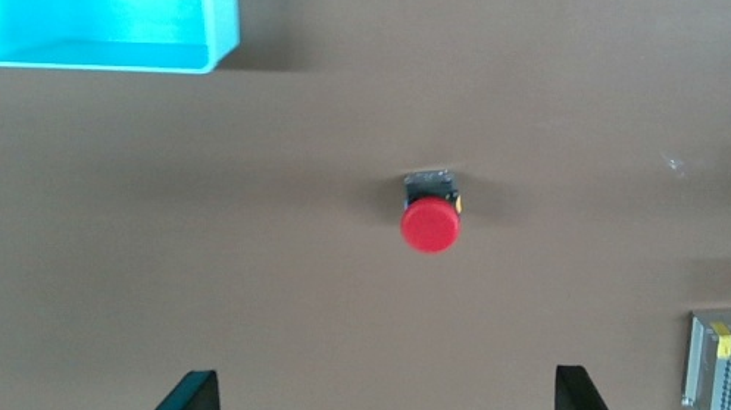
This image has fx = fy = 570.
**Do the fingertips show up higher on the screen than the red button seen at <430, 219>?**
no

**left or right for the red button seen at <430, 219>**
right

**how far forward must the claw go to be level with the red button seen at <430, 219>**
21.6 cm

